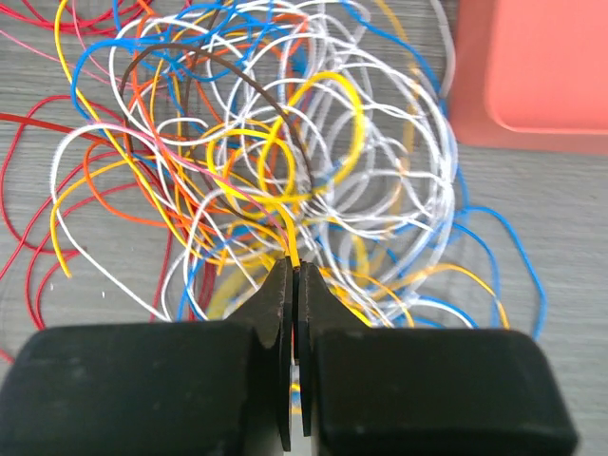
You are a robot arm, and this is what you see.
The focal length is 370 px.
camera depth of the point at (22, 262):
9.5 inches.
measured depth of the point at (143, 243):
9.4 inches.
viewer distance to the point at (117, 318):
9.5 inches.
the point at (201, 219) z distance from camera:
9.0 inches.
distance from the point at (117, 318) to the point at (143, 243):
2.1 inches.
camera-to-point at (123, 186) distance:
9.2 inches.
